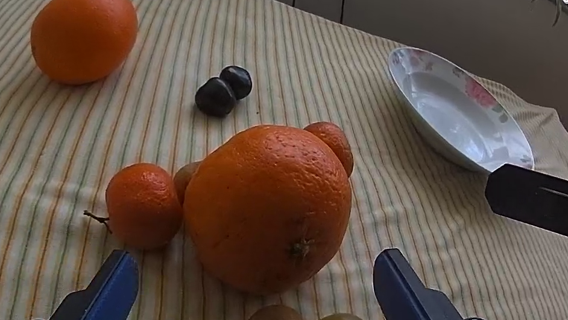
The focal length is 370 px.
Query: Should the flowered white plate at (457, 115) be slid right or left to be centred horizontally, assuming the camera doesn't move?
Result: left
Query: Looking at the large orange at (269, 199), would the flowered white plate at (457, 115) have to come closer to the camera or go farther from it to end up there?
Result: closer
Query: Compared with the flowered white plate at (457, 115), is the large orange at (269, 199) further right or left in the photo?
Result: left
Query: Is the large orange at (269, 199) wider than a width of 3 cm? Answer yes or no.
Result: yes
Query: To get to the flowered white plate at (457, 115), what vertical direction in the photo does the large orange at (269, 199) need to move in?
Result: up
